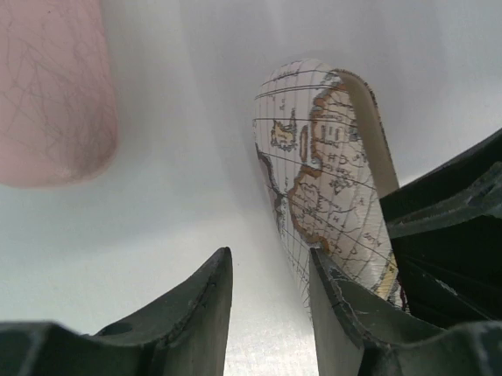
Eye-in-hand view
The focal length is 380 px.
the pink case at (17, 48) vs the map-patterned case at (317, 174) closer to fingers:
The map-patterned case.
